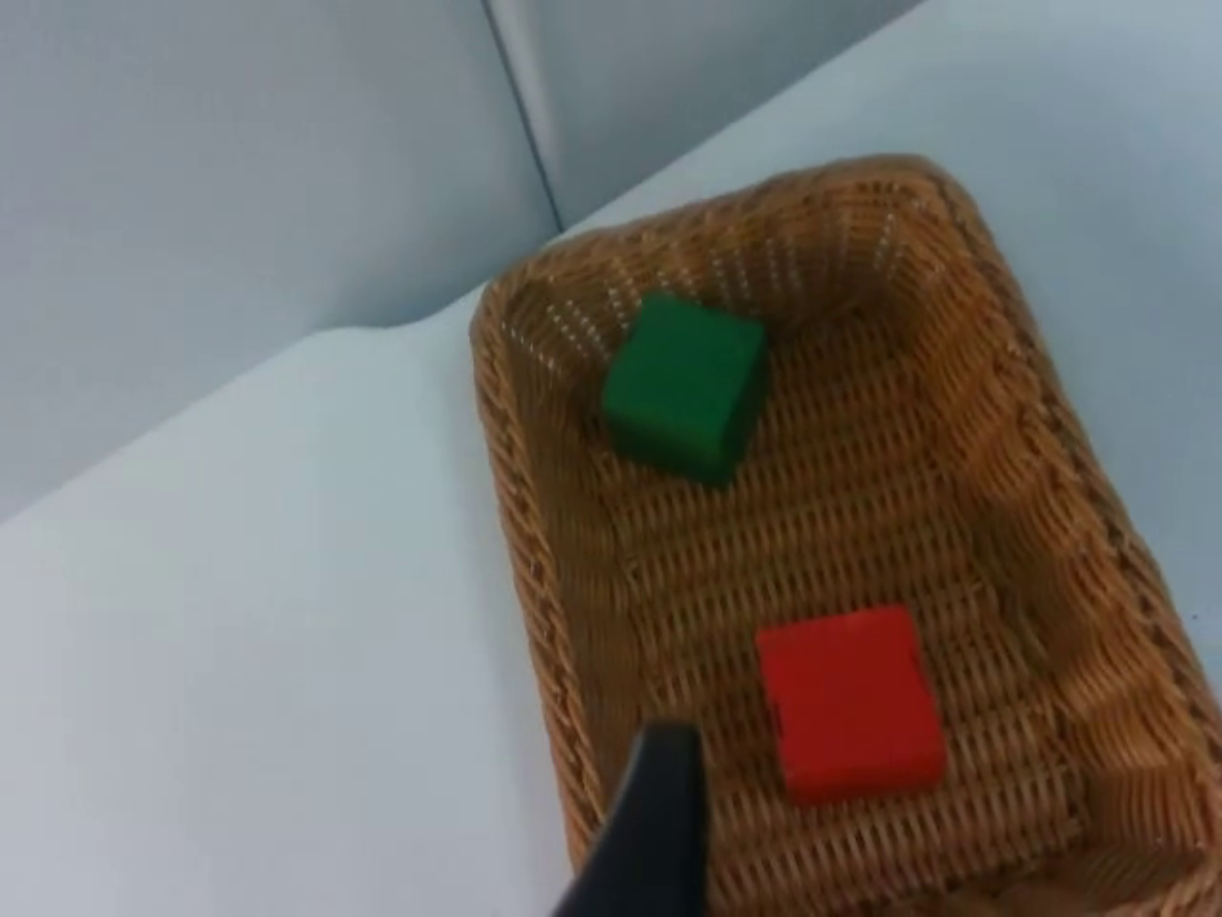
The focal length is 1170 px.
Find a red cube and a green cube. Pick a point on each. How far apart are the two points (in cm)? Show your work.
Red cube: pixel (860, 734), depth ~ 36.2 cm
Green cube: pixel (684, 386), depth ~ 42.5 cm
Offset across the image ~ 12.3 cm
Depth offset = 42.5 - 36.2 = 6.3 cm
Total distance = sqrt(offset across the image**2 + depth offset**2) = sqrt(12.3**2 + 6.3**2) = 13.8 cm
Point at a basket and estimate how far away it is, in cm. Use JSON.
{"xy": [919, 472], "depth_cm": 45.2}
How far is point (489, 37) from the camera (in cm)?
47.7
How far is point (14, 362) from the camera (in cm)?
46.4
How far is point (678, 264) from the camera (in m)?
0.47
